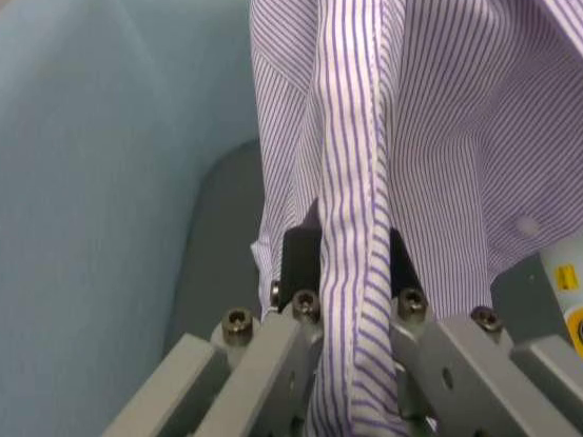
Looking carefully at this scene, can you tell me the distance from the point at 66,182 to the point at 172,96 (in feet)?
0.86

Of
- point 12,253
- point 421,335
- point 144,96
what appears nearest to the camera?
point 421,335

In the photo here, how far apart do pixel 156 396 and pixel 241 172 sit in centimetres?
73.2

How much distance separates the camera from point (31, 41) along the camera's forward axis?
0.49 meters

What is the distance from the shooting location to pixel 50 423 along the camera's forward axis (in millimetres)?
432

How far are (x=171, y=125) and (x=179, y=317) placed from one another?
0.30 m

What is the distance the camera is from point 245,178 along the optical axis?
30.54 inches

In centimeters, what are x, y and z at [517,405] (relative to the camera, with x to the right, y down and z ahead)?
(4.2, 2.6, 6.1)

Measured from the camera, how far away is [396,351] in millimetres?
95

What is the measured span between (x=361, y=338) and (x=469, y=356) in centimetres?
3.0

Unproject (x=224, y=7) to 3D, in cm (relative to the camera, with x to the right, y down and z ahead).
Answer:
(-11.7, -27.5, 59.8)

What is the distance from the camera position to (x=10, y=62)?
46.2 cm

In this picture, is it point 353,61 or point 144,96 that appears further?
point 144,96

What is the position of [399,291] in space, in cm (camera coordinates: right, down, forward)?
(3.3, 1.7, 10.4)

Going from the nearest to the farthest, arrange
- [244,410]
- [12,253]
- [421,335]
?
1. [244,410]
2. [421,335]
3. [12,253]

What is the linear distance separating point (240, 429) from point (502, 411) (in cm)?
4.9

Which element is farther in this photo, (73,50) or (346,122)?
(73,50)

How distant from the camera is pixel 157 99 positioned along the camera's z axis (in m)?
0.68

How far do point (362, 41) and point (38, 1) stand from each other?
2.051 feet

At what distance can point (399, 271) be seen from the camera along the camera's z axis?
4.30 inches

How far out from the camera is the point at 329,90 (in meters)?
0.10

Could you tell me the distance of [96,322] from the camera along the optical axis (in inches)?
20.24

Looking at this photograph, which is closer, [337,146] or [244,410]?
[244,410]
